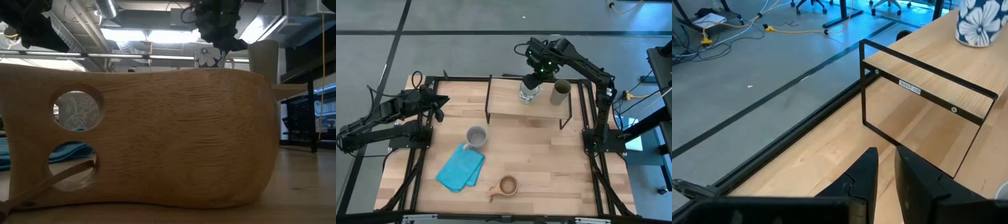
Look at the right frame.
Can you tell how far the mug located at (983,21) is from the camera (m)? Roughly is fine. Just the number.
0.34
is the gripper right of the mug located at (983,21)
No.
